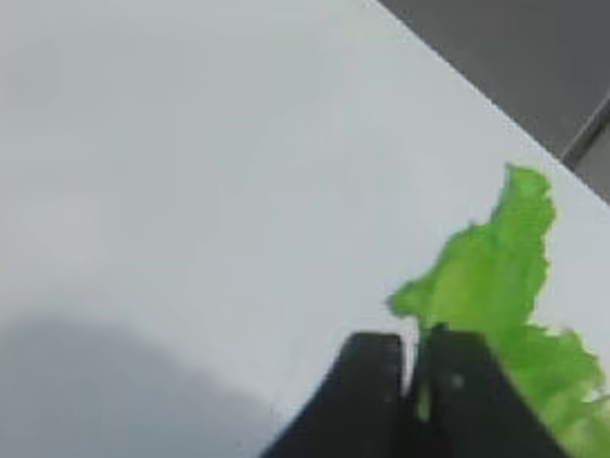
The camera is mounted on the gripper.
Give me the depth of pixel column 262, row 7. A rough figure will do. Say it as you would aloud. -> Thirty-five centimetres.
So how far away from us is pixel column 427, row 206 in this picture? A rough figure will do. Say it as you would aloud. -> Thirty-three centimetres.
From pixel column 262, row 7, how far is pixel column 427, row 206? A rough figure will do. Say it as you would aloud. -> Nine centimetres.
